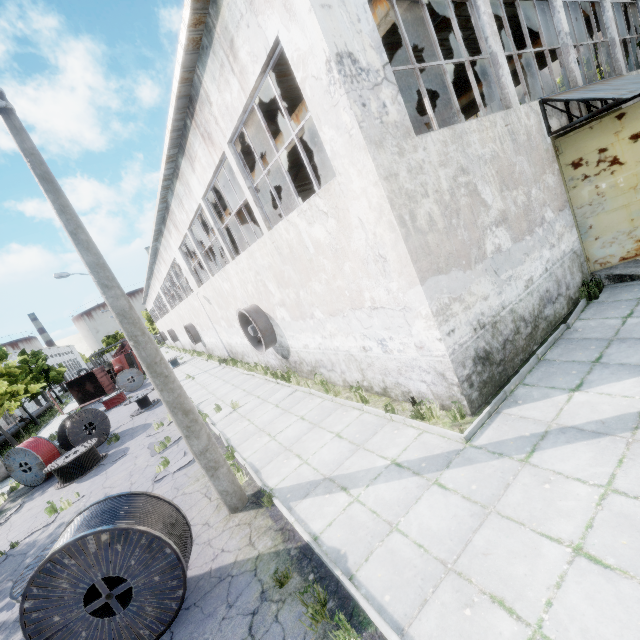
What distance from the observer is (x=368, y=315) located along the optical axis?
754 cm

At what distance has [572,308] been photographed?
343 inches

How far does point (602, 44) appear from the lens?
18.9 metres

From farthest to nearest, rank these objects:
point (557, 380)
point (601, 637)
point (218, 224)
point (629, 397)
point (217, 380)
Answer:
point (217, 380)
point (218, 224)
point (557, 380)
point (629, 397)
point (601, 637)

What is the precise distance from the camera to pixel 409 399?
762cm

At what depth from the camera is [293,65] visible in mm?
5809

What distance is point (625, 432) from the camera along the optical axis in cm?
468

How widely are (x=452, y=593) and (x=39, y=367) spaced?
57139 millimetres

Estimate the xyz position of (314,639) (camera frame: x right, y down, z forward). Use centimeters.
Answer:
(-7, 392, 392)

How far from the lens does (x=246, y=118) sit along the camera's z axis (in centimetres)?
802

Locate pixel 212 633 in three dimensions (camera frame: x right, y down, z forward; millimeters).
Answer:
(-1531, 4466, 4559)

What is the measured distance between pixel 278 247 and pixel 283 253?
0.84ft

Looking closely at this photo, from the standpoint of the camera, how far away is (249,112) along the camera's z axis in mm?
7812

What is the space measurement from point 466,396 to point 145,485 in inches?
386

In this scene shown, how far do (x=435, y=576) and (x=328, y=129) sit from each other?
7.07 meters

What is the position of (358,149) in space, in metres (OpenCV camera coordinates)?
(0.67, -2.95, 5.54)

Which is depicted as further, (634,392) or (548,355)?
(548,355)

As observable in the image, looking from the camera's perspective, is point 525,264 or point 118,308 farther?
point 525,264

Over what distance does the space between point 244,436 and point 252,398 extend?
121 inches

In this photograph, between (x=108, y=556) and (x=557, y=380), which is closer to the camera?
(x=108, y=556)

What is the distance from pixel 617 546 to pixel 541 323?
5459mm

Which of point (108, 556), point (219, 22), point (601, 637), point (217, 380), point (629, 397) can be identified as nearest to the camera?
point (601, 637)

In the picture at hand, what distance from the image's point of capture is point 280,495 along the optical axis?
265 inches
